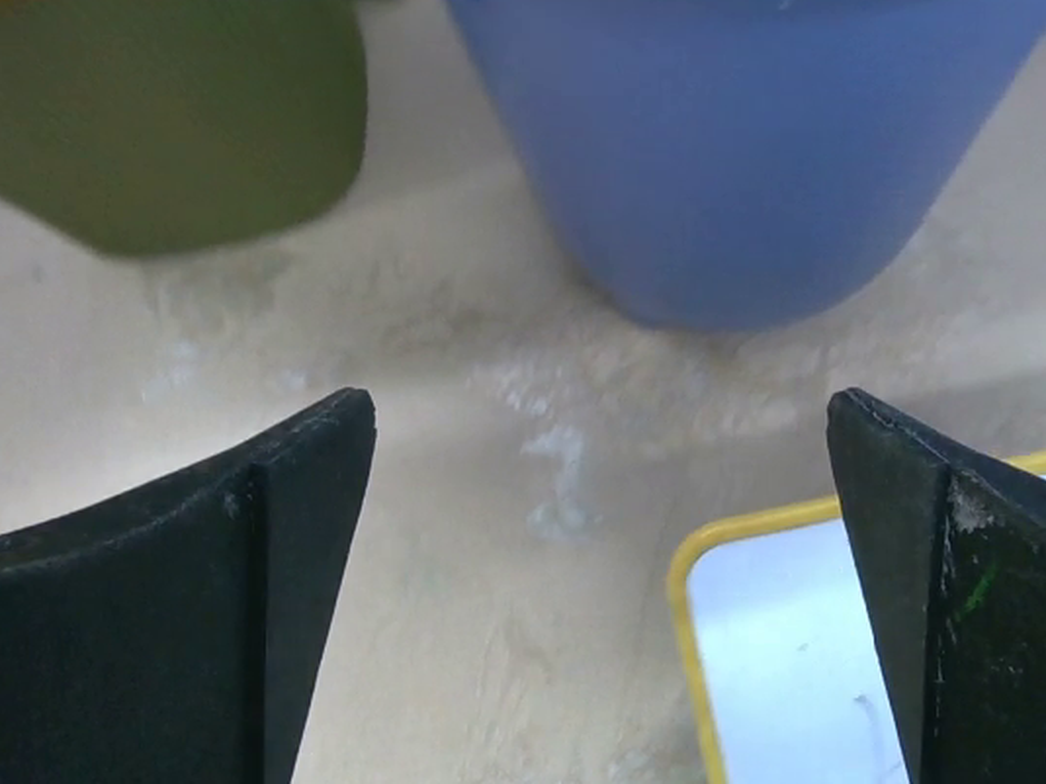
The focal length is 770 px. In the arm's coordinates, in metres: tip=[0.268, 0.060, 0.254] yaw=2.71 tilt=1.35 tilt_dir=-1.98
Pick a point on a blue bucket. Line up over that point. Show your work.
Blue bucket: pixel (751, 98)
Where the gripper would land: (664, 579)
Gap right in the image ≈ 0.038 m
Gap up in the image ≈ 0.088 m
Image right, in the arm's axes = (cos(yaw), sin(yaw)) = (cos(2.71), sin(2.71)) = (-0.908, 0.418)
Image up, in the arm's axes = (-sin(yaw), cos(yaw)) = (-0.418, -0.908)
Move = gap right × image right + gap up × image up = 0.038 × (-0.908, 0.418) + 0.088 × (-0.418, -0.908) = (-0.071, -0.064) m
Goal = tip + move = (0.268, 0.060) + (-0.071, -0.064) = (0.197, -0.004) m
Distance to move = √((-0.071)² + (-0.064)²) = 0.096 m
Lined up already (within 0.02 m)? 0.096 ≥ 0.02, so no
